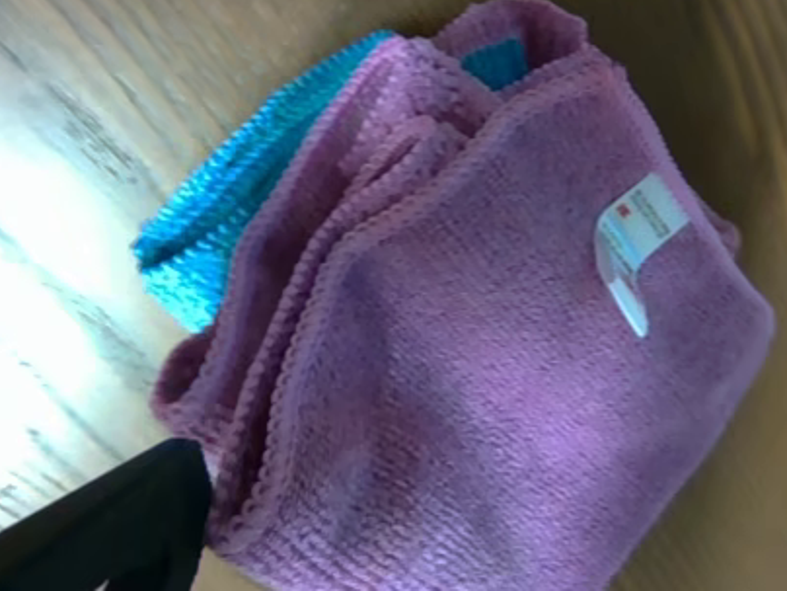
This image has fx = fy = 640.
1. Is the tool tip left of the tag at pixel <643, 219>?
yes
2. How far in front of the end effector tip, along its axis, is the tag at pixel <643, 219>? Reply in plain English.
The remaining forward travel before the fingers are even with the tag at pixel <643, 219> is 7.4 cm.
